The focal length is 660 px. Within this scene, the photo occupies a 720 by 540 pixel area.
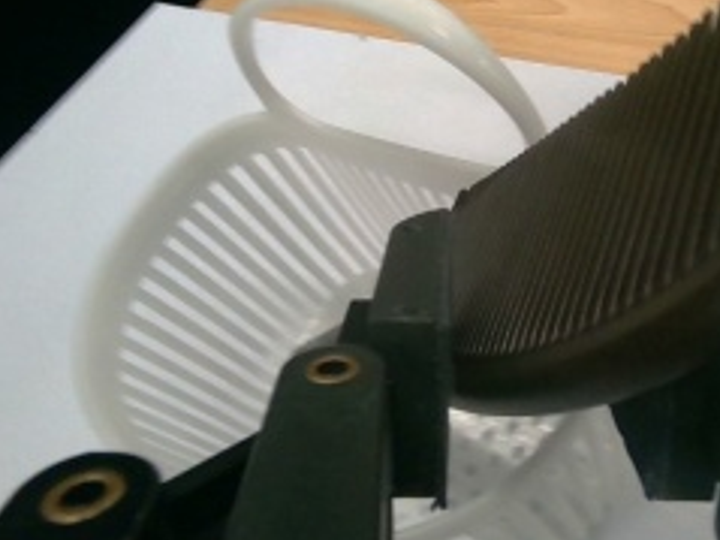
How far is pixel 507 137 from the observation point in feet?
0.905

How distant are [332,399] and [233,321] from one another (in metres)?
0.158

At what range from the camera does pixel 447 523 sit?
0.366ft

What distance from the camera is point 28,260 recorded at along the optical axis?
1.230ft

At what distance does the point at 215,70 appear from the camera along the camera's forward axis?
40.2cm

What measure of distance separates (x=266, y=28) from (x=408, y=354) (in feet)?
1.205

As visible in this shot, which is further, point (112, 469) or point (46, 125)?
point (46, 125)

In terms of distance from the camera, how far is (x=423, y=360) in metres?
0.077

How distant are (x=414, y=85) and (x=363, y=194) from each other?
0.463ft

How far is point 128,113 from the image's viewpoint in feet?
1.363

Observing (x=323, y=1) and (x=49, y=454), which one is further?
(x=49, y=454)

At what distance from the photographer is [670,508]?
0.574 ft

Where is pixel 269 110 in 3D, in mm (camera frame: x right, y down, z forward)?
(-24, -44, 183)

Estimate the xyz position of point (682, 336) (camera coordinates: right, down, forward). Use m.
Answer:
(0.033, 0.007, 0.064)

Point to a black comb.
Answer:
[700,176]

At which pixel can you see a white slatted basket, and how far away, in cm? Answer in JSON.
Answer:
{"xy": [200, 266], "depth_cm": 21.1}

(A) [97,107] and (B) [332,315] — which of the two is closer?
(B) [332,315]

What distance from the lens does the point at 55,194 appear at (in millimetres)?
399

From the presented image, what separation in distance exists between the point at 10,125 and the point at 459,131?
0.947m
